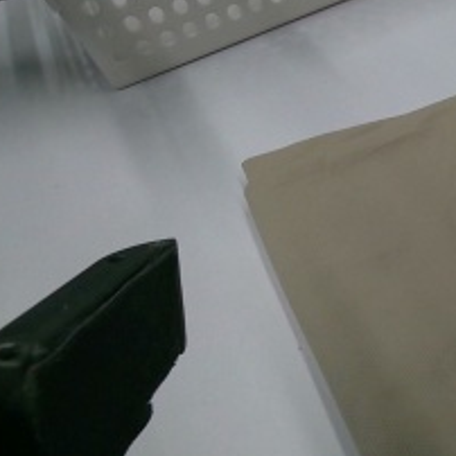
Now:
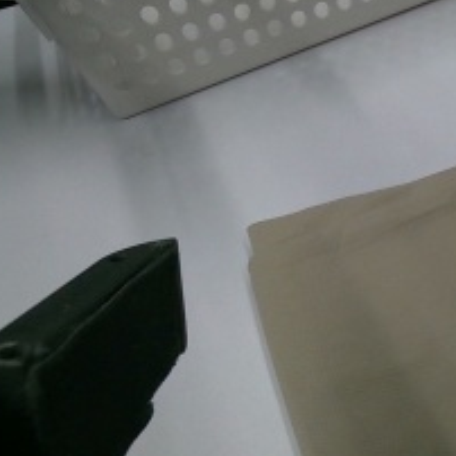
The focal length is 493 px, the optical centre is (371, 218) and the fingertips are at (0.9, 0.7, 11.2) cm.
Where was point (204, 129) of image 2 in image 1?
[195, 94]
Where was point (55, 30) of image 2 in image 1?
[59, 2]
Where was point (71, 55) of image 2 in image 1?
[72, 27]
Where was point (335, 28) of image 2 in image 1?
[309, 5]
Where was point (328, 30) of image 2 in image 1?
[303, 7]
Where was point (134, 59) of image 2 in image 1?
[130, 31]
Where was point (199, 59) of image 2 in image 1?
[188, 32]
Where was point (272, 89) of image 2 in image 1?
[254, 58]
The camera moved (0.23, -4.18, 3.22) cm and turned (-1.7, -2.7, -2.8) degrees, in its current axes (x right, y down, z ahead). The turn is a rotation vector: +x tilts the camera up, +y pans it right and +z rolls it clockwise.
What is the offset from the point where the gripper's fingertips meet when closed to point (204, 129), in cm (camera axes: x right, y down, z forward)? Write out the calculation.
In image 1: (195, 94)
Lens distortion: small
Corrected for the turn = (195, 94) rotated by (1.7, 2.7, 2.8) degrees = (226, 72)
Shift in y = 72 - 129 = -57 px
Pixels from centre = 72 - 218 = -146 px
Depth = (focal length × move down - pixels from centre × move ahead) / shift = (493 × (-4.18) - (-146) × 3.22) / (-57) = (-2060.74 - (-470.12)) / (-57) = -1590.62 / (-57) = 27.9 cm
Right of the camera = (x - centre x) × depth / focal length = (204 - 371) × 27.9 / 493 = -9.5 cm
Down from the camera = (y - centre y) × depth / focal length = (129 - 218) × 27.9 / 493 = -5.0 cm
Offset = (right, down, depth) - fingertips = (-9.5, -5.0, 27.9) - (0.9, 0.7, 11.2) = (-10.4, -5.7, 16.7) cm
Would closing now pinch that exact spot? no
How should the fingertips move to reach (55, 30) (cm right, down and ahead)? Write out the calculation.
In image 1: (59, 2)
Lens distortion: small
Corrected for the turn = (59, 2) rotated by (1.7, 2.7, 2.8) degrees = (98, -24)
Shift in y = -24 - 30 = -54 px
Pixels from centre = -24 - 218 = -242 px
Depth = (focal length × move down - pixels from centre × move ahead) / shift = (493 × (-4.18) - (-242) × 3.22) / (-54) = (-2060.74 - (-779.24)) / (-54) = -1281.5 / (-54) = 23.7 cm
Right of the camera ≈ -15.4 cm
Down from the camera ≈ -9.2 cm
Offset = (right, down, depth) - fingertips = (-15.4, -9.2, 23.7) - (0.9, 0.7, 11.2) = (-16.3, -9.9, 12.5) cm
Would closing now pinch that exact spot? no
